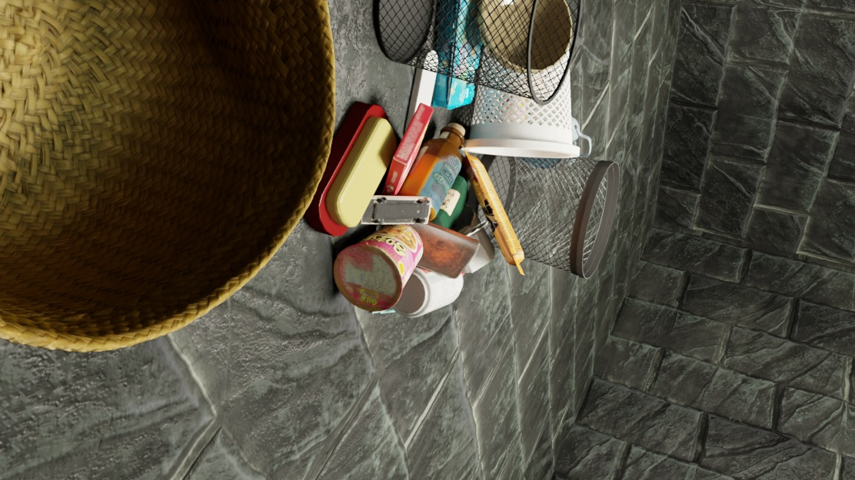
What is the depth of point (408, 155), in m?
0.92
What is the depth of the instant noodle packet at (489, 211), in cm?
115.8
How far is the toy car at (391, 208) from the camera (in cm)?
94.3
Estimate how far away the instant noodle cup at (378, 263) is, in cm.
94.6
